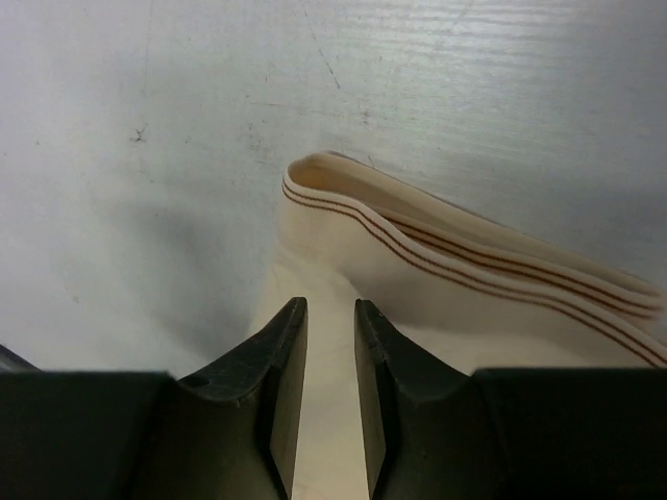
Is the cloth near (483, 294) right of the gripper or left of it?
right
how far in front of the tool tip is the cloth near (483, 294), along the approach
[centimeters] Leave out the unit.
0.6
